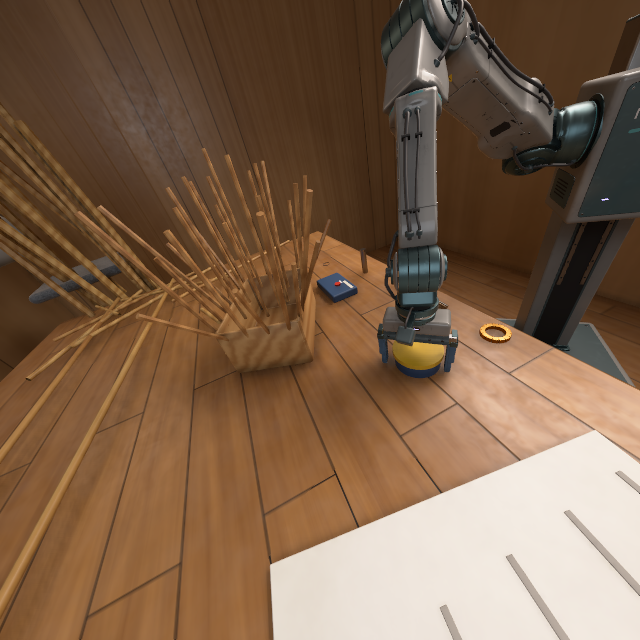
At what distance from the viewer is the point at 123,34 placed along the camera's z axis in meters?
1.448

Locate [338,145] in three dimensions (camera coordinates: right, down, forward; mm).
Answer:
(172, -1623, 2184)

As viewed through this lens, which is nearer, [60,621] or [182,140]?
[60,621]

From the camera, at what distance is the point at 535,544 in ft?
0.855

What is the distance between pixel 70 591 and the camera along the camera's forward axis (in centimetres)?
32.6

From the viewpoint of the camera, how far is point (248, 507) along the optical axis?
1.175ft

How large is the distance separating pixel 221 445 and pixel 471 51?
2.587 feet

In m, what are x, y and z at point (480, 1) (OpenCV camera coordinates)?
(1.003, -1.990, 1.467)

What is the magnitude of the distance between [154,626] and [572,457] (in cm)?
56.7

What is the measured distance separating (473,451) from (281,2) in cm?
275.9

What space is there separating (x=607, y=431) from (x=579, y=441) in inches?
1.99

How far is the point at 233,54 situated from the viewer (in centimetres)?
166.0

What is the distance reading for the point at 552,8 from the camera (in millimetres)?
1224

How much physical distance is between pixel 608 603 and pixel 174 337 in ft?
3.273

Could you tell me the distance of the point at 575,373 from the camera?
0.408 meters

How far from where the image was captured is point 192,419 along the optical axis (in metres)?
0.515

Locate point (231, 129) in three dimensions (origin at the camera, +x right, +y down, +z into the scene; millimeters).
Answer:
(-697, -1500, 1849)

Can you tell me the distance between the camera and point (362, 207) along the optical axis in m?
2.561

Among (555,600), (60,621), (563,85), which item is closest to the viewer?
(555,600)

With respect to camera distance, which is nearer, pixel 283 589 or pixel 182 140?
pixel 283 589

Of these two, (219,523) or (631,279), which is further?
(631,279)

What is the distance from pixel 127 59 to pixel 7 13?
0.520 m

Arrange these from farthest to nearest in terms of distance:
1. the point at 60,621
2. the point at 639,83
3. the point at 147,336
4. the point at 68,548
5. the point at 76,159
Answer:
1. the point at 76,159
2. the point at 147,336
3. the point at 639,83
4. the point at 68,548
5. the point at 60,621
